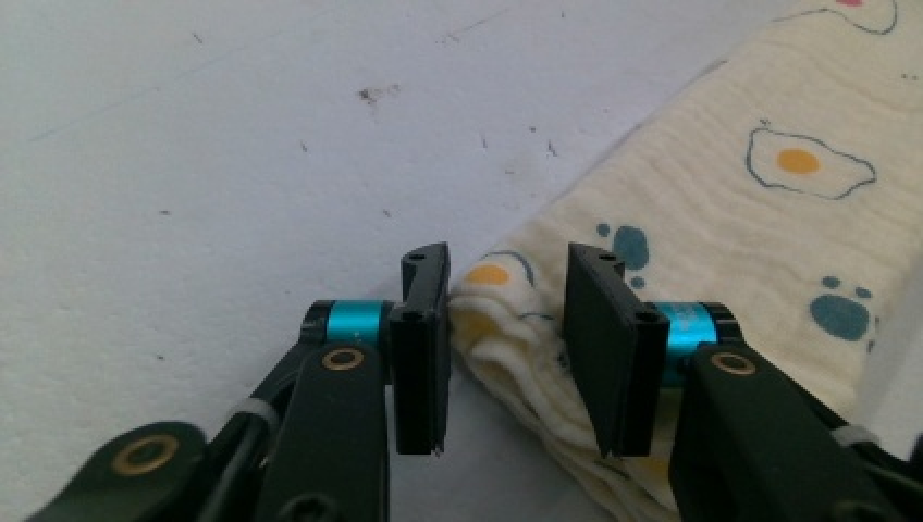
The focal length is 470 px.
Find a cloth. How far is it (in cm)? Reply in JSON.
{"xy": [752, 201], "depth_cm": 13.0}
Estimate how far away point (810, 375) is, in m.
0.097
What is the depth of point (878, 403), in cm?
11.3
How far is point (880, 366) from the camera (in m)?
0.114
